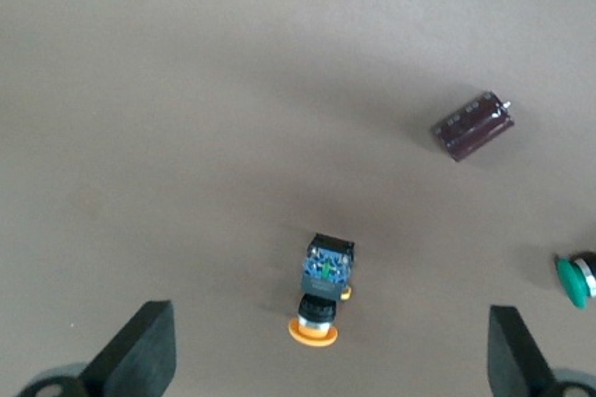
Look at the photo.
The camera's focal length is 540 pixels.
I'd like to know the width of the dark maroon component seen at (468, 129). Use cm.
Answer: approximately 3.0cm
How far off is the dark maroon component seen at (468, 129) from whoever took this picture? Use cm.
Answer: approximately 38.2cm
